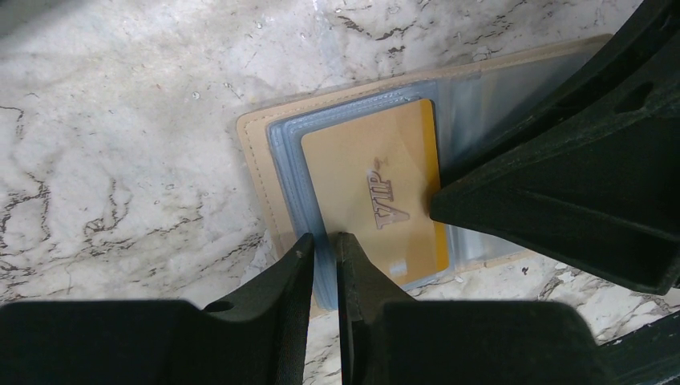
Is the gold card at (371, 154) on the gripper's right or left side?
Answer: right
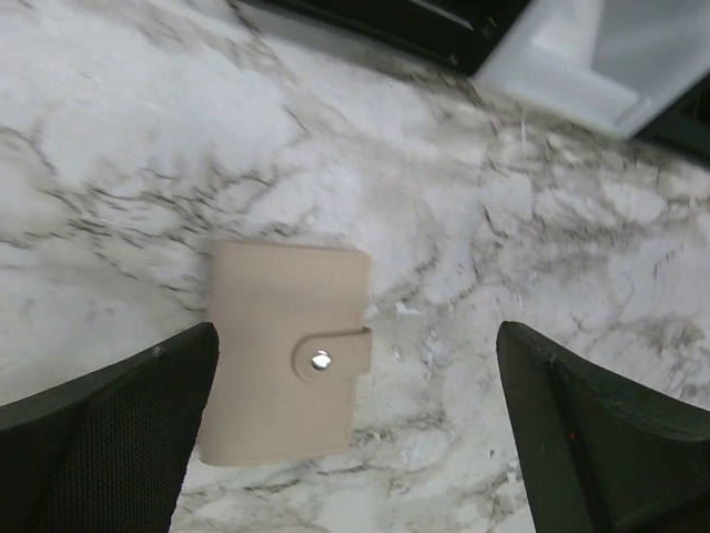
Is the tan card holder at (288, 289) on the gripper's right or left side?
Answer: left
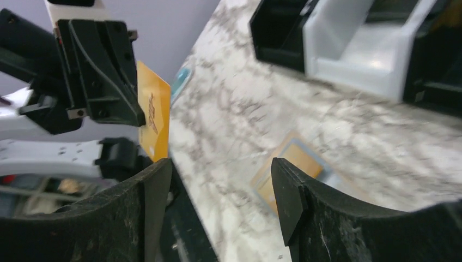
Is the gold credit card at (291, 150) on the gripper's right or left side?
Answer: right
